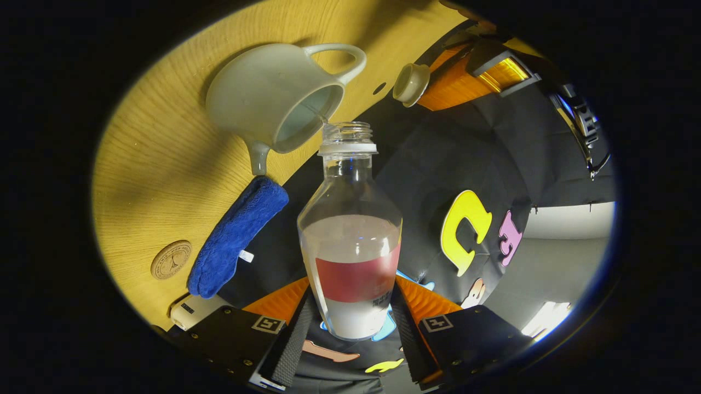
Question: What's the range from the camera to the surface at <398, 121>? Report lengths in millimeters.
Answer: 510 millimeters.

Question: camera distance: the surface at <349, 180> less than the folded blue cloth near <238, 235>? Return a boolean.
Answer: True

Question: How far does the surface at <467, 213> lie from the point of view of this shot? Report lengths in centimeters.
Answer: 53.1 centimeters.

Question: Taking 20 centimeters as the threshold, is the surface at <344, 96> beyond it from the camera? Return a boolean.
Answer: True

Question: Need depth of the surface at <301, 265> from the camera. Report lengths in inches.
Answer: 16.4 inches.

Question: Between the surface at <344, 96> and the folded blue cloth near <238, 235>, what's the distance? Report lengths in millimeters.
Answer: 388 millimeters.

